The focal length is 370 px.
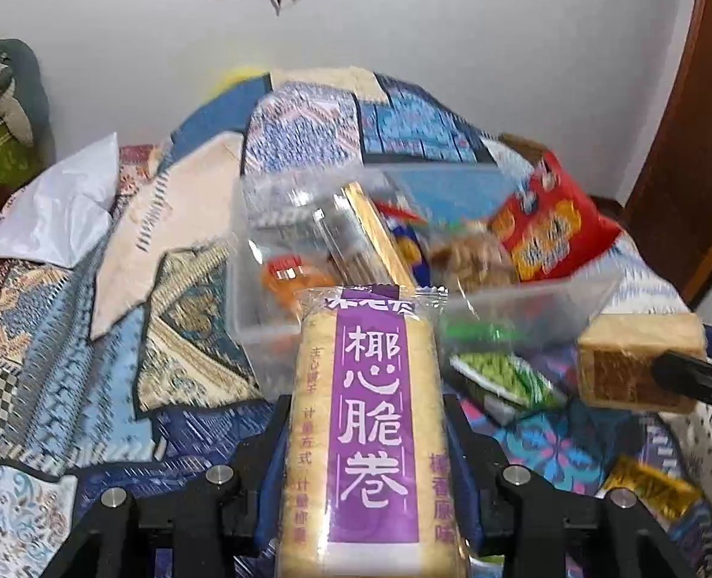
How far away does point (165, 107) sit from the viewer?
3.903ft

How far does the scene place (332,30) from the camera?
112.6cm

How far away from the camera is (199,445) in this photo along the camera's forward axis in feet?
0.625

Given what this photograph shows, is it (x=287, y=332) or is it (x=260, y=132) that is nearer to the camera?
(x=287, y=332)

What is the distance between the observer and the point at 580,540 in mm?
55

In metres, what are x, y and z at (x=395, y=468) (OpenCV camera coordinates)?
(0.009, 0.043, 0.081)

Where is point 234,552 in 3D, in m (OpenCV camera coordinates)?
(-0.026, 0.055, 0.060)

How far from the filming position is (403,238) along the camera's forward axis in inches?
10.30

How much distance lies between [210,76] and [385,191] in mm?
1198

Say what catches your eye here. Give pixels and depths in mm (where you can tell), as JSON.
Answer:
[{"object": "red bag", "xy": [549, 235], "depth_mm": 239}, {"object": "crackers", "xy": [640, 365], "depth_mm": 143}, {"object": "long purple-labelled roll pack", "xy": [372, 440], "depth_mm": 86}, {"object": "white pillow", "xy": [56, 211]}, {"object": "green pea packet", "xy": [501, 377], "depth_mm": 202}, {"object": "clear plastic bin", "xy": [272, 337]}]

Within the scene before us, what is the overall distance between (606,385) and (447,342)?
9.8 centimetres

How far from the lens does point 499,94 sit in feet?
4.540

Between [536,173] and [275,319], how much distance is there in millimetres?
230

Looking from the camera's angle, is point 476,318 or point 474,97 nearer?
point 476,318

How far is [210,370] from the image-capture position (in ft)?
0.778

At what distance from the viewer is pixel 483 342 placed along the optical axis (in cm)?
22.4

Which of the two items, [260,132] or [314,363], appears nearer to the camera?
[314,363]

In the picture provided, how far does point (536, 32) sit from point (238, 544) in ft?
5.881
